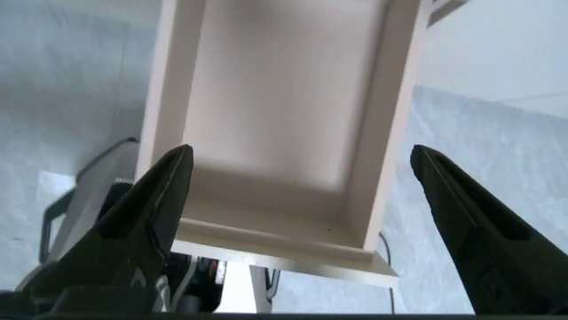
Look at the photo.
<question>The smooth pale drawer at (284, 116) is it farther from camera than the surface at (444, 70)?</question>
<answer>No.</answer>
